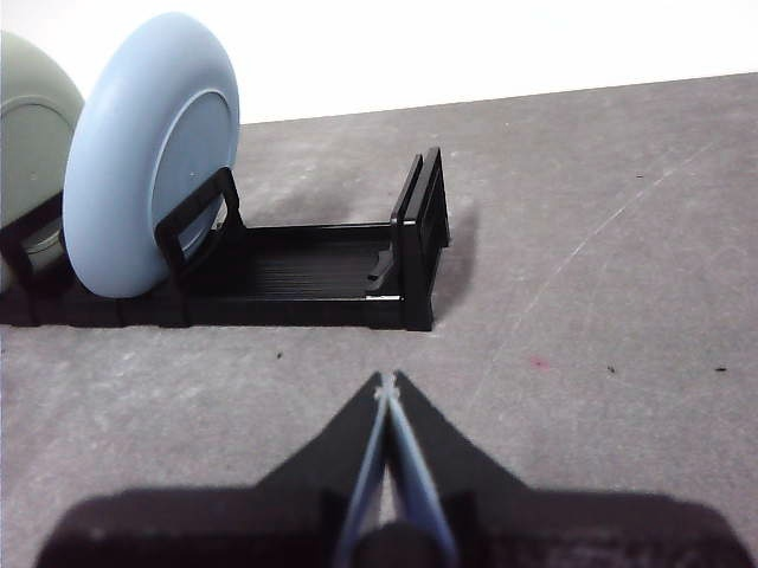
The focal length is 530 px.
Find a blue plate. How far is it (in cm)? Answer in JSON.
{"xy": [148, 154], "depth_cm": 30.8}
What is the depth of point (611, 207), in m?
0.435
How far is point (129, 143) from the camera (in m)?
0.295
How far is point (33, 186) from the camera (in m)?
0.407
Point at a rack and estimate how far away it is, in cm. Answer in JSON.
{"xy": [308, 278], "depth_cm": 40.3}
